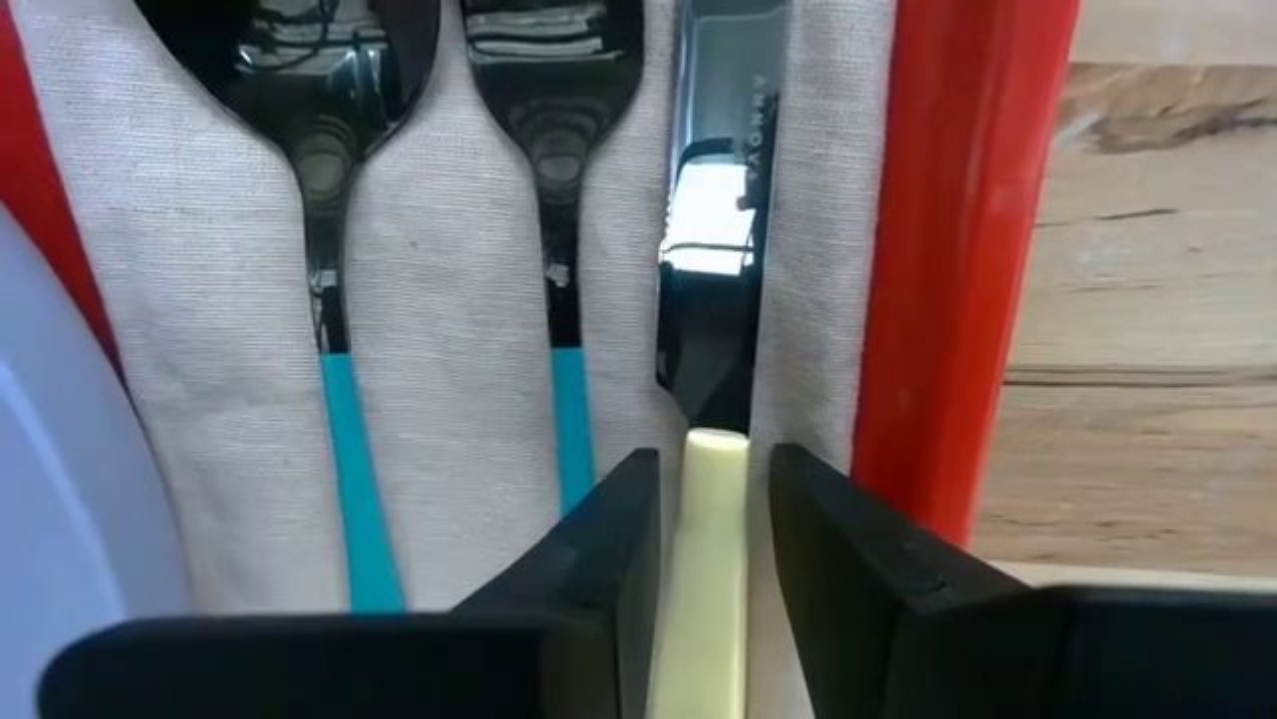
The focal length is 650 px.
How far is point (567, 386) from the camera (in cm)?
10.6
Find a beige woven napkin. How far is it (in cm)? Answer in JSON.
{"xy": [449, 360], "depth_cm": 10.8}
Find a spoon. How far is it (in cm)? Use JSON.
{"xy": [328, 120], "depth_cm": 9.5}
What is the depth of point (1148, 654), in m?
0.035
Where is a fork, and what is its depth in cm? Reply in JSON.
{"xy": [559, 120], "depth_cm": 9.5}
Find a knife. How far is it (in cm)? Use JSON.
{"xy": [713, 200], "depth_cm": 9.5}
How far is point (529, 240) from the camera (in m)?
0.101
